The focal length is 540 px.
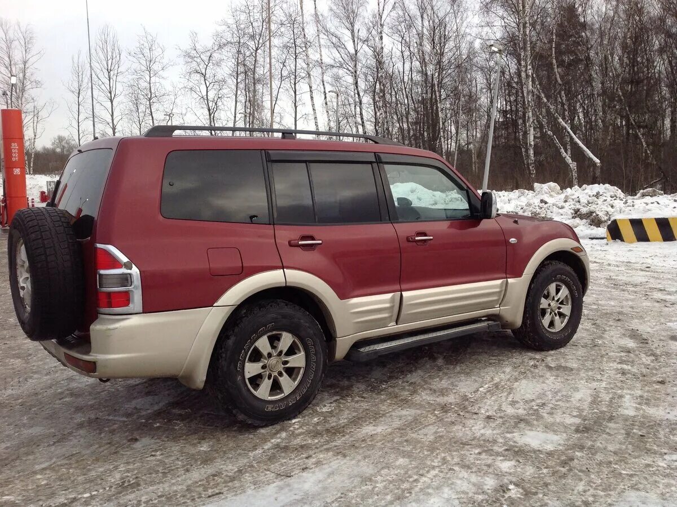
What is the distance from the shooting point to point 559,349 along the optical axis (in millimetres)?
5215

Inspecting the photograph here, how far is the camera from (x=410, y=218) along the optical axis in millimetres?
4289

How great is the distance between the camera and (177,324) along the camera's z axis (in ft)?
10.3

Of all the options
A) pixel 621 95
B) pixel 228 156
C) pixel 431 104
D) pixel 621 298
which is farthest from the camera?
pixel 431 104

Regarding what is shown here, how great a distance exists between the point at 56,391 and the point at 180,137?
8.15ft

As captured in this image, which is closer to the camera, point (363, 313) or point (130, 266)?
point (130, 266)

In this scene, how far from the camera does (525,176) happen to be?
92.3 feet

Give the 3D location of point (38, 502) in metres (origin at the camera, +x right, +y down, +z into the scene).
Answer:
(-1.51, 1.26, 2.70)

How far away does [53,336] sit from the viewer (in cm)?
320

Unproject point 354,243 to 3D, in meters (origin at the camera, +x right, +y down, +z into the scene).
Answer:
(0.11, -0.07, 3.85)

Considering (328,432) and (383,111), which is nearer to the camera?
(328,432)

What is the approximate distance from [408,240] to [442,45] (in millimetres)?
31717

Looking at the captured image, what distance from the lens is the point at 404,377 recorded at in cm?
451

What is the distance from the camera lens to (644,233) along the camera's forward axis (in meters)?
12.2

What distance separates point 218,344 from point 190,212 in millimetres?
852

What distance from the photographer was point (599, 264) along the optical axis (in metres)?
10.1

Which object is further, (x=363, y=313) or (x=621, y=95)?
(x=621, y=95)

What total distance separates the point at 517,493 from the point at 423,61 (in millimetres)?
33996

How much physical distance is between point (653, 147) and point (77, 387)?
94.7 feet

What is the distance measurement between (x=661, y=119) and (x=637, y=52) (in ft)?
12.2

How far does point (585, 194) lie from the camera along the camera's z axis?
55.4ft

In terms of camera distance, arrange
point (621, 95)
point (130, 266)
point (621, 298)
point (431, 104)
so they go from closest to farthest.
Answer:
point (130, 266) < point (621, 298) < point (621, 95) < point (431, 104)

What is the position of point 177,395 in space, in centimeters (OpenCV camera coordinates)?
(-126, 112, 420)
